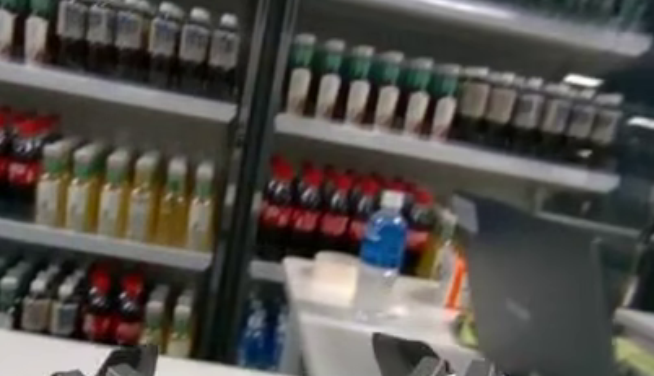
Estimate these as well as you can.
What distance separates pixel (156, 288) from pixel (296, 214), in centimetres? Answer in JSON.

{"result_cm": 42}

How far is pixel (493, 135) from where the picture was taken, in centimetres? Answer in JSON.

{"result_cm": 140}

Find the distance between pixel (633, 59) and the camera. Give it in centimetres. Answer in JSON.

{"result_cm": 147}

Is the camera more than 300cm away from pixel (270, 256)? Answer in JSON.

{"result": false}

What's the depth of pixel (179, 227) in this frame, in centimetres? Answer in JSON.

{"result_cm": 125}

Any idea how far pixel (493, 135) is from pixel (579, 8), in centimetres? Answer in JSON.

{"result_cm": 36}

Could you tell me how far apart pixel (179, 227) and pixel (270, 256) really are, in centimetres? Answer in JSON.

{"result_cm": 23}

How far back from the lens is pixel (156, 288), in centimetres? Answer in JSON.

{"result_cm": 135}

